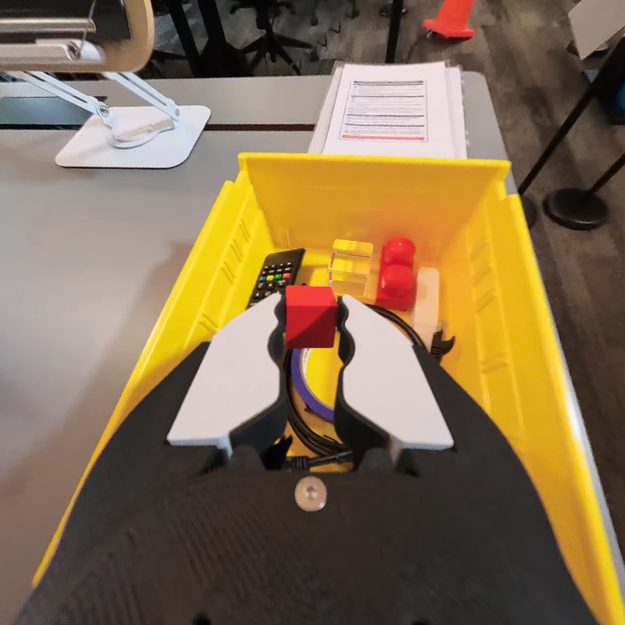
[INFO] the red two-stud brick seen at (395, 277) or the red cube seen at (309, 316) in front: The red cube
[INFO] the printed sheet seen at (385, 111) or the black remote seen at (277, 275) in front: The black remote
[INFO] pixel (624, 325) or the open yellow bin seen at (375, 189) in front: The open yellow bin seen at (375, 189)
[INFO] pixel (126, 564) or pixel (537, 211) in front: Pixel (126, 564)
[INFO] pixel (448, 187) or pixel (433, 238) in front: Pixel (448, 187)
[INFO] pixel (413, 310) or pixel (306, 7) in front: Pixel (413, 310)
